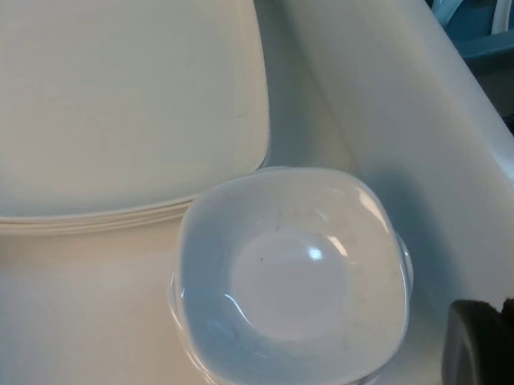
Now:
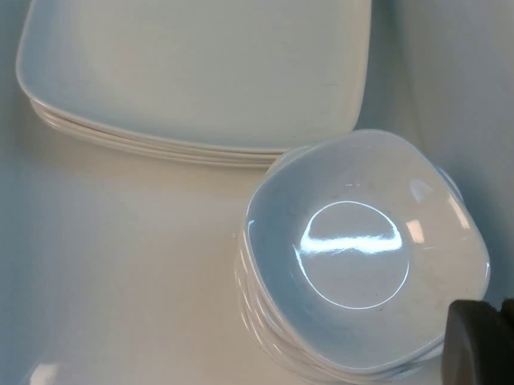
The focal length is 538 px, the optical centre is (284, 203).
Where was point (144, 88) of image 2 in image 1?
[54, 171]
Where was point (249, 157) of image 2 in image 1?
[173, 211]
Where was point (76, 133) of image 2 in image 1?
[0, 233]
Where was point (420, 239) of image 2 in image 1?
[345, 254]
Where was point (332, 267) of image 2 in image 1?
[268, 304]
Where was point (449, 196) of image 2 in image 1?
[366, 204]
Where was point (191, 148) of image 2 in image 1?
[114, 218]
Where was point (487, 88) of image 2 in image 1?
[380, 86]
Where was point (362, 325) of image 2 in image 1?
[308, 355]
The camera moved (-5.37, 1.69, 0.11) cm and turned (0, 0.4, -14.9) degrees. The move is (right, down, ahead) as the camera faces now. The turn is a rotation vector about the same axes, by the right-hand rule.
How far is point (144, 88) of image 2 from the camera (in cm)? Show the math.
Match in image 1: (54, 171)
Lens distortion: small
Without the rotation = (54, 171) rotated by (0, -0.4, 14.9) degrees = (66, 112)
Parallax in x = 66 - 144 = -78 px
Pixels from centre = 66 - 284 = -218 px
Depth = (focal length × move right - pixels from centre × move ahead) / parallax = (538 × (-5.37) - (-218) × 0.11) / (-78) = (-2889.06 - (-23.98)) / (-78) = -2865.08 / (-78) = 36.7 cm
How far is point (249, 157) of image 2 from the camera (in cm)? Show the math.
Match in image 1: (173, 211)
Lens distortion: small
Without the rotation = (173, 211) rotated by (0, -0.4, 14.9) degrees = (171, 182)
Parallax in x = 171 - 249 = -78 px
Pixels from centre = 171 - 284 = -113 px
Depth = (focal length × move right - pixels from centre × move ahead) / parallax = (538 × (-5.37) - (-113) × 0.11) / (-78) = (-2889.06 - (-12.43)) / (-78) = -2876.63 / (-78) = 36.9 cm
